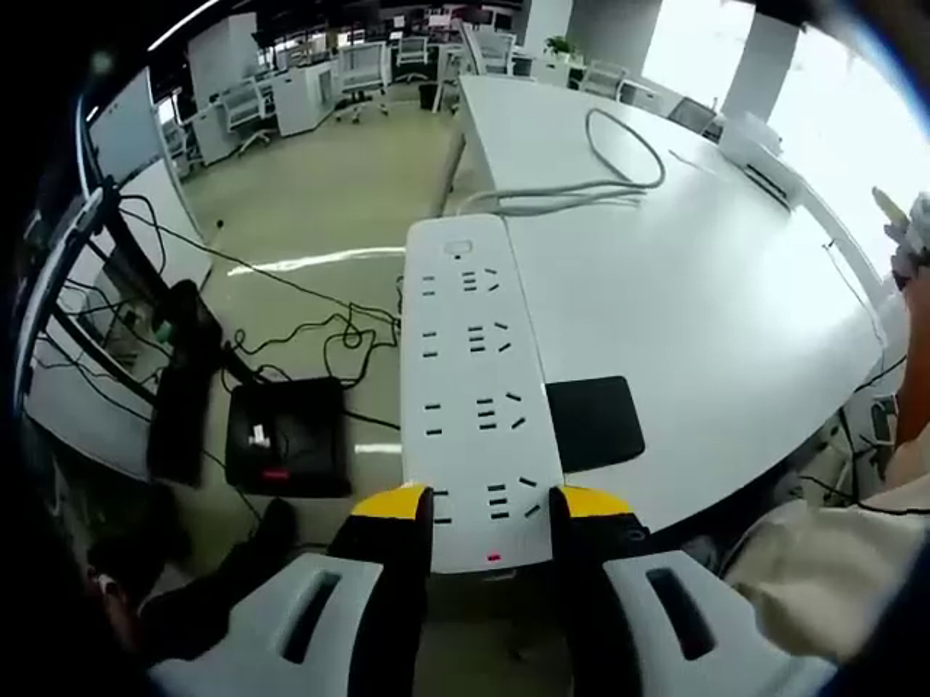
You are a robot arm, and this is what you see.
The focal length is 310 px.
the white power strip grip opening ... 72 mm
